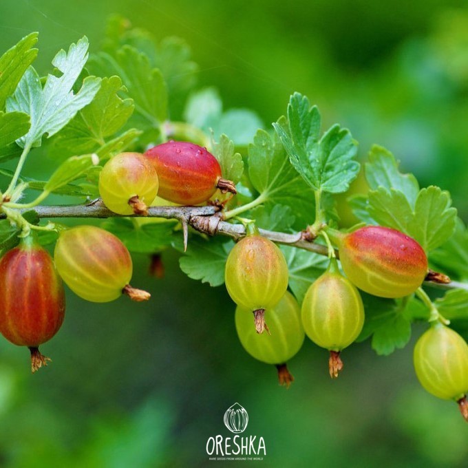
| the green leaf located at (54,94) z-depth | 22.4 cm |
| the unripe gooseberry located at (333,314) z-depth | 22.4 cm |
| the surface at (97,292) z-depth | 22.0 cm |
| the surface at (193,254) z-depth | 24.7 cm |
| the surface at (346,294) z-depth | 22.9 cm |
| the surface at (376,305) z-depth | 25.7 cm |
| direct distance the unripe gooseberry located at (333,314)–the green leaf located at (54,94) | 9.0 cm |
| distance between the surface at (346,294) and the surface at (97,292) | 6.4 cm |
